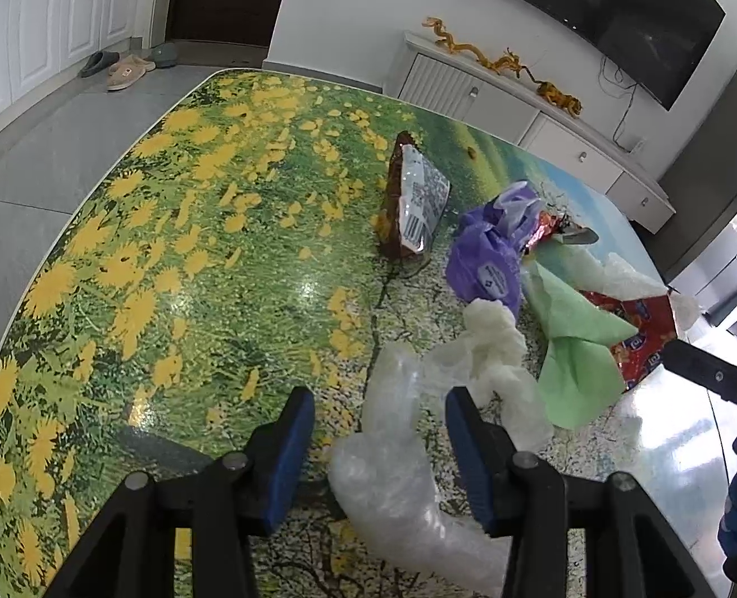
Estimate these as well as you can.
The distance between the lens and the spot at pixel <441, 17> is 1141 millimetres.
The distance between the lens and the spot at pixel <560, 439> is 154 millimetres.
The distance between the lens and the spot at pixel <631, 127> is 1392 millimetres.
The distance between the lens and the spot at pixel <241, 209> is 184 millimetres.
The distance between the lens and the spot at pixel <457, 88> is 1190 millimetres.
The distance between the lens and the spot at pixel <144, 334> is 125 millimetres.
Along the camera's viewing axis, the spot at pixel <377, 190> is 232 millimetres out.
